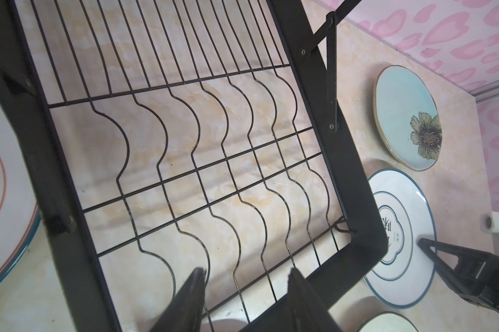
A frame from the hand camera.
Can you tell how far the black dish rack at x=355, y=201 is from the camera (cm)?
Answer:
roughly 25.2 cm
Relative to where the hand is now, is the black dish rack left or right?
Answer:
right
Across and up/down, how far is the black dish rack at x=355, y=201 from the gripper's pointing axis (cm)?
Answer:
right 14.5 cm, down 6.1 cm
